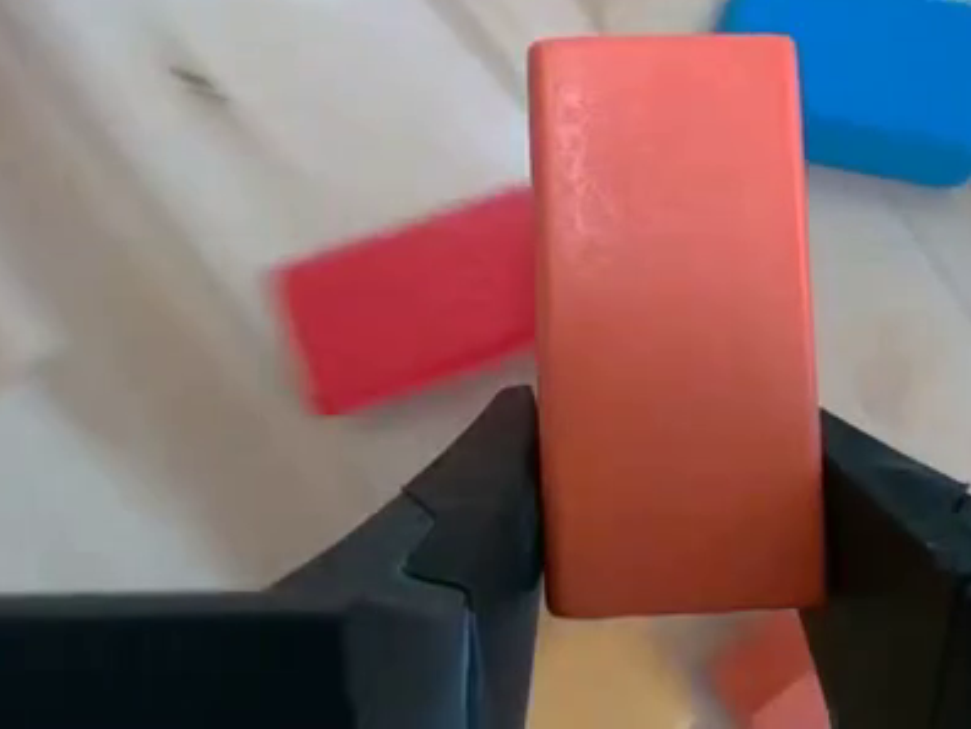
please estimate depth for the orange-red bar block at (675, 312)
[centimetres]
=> 8.5 cm
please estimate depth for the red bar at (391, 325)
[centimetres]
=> 15.1 cm
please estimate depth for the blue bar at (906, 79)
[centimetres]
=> 15.3 cm
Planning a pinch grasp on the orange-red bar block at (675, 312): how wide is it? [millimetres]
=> 29 mm
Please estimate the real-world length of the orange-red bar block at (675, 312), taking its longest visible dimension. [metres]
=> 0.062 m
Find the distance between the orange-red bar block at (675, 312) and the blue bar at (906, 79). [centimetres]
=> 9.6 cm
